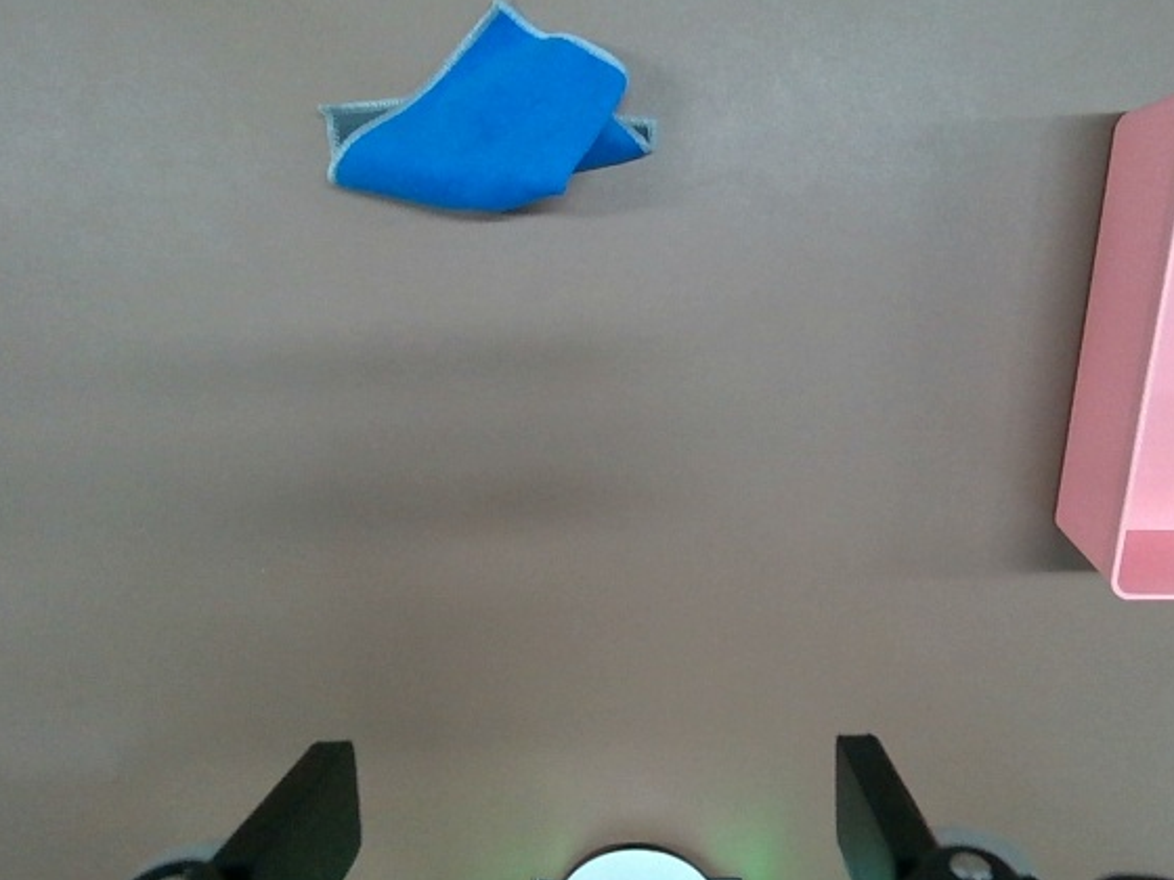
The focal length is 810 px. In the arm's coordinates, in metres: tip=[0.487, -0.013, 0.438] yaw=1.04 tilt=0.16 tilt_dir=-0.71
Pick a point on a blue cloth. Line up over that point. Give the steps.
Blue cloth: at (493, 137)
Going straight down, the gripper lands at: (651, 369)
Offset right in the picture: about -0.097 m
Offset up in the picture: about 0.157 m
Picture right, in the arm's axes = (cos(yaw), sin(yaw)) = (cos(1.04), sin(1.04)) = (0.506, 0.862)
Picture up, in the arm's axes = (-sin(yaw), cos(yaw)) = (-0.862, 0.506)
Move = offset right * picture right + offset up * picture up = -0.097 * (0.506, 0.862) + 0.157 * (-0.862, 0.506) = (-0.184, -0.004) m
Target = tip + move = (0.487, -0.013) + (-0.184, -0.004) = (0.303, -0.017) m
Distance to move = sqrt((-0.184)^2 + (-0.004)^2) = 0.184 m
Lined up already (within 0.02 m)? 0.184 >= 0.02, so no
